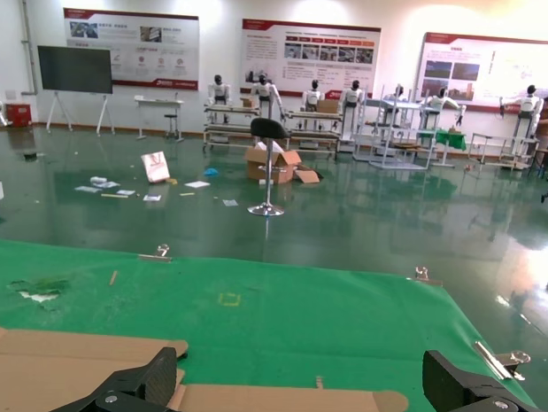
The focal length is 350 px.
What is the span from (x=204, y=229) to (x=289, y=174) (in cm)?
174.1

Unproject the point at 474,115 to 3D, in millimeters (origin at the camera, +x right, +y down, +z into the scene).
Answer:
(3061, -1377, 5210)

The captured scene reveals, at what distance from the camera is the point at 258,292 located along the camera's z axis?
2.194 feet

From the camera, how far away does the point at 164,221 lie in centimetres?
300.5

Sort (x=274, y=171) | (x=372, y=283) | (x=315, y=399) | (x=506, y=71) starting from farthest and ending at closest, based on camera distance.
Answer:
(x=506, y=71) → (x=274, y=171) → (x=372, y=283) → (x=315, y=399)

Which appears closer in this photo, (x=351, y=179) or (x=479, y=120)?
(x=351, y=179)

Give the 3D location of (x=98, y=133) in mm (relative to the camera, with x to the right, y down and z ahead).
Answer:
(-3037, -1258, 6029)

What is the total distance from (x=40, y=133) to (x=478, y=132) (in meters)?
6.981

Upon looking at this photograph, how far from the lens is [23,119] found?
5614 millimetres

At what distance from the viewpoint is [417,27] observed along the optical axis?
199.17 inches

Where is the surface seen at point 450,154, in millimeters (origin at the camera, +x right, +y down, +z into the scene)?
(2869, -837, 5586)

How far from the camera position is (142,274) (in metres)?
0.707

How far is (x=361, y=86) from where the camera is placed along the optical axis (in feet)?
17.629

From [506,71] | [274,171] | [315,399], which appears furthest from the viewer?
[506,71]

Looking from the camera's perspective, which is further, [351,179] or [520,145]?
[520,145]

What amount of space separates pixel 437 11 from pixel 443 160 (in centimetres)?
218.7

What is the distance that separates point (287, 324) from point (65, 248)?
21.58 inches

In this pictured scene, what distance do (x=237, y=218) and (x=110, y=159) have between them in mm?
2461

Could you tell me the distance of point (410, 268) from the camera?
2408 mm

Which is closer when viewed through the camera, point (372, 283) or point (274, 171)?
point (372, 283)

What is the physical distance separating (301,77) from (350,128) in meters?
1.108

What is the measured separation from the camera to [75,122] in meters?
5.780

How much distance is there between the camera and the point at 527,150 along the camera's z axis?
16.891 ft
